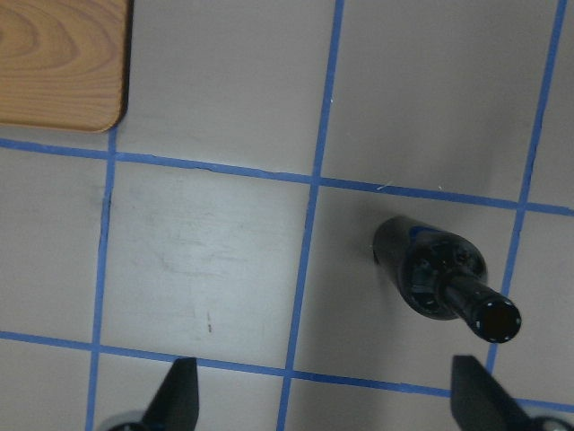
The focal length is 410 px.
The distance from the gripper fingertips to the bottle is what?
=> From the end effector fingertips to the bottle it is 18.8 cm.
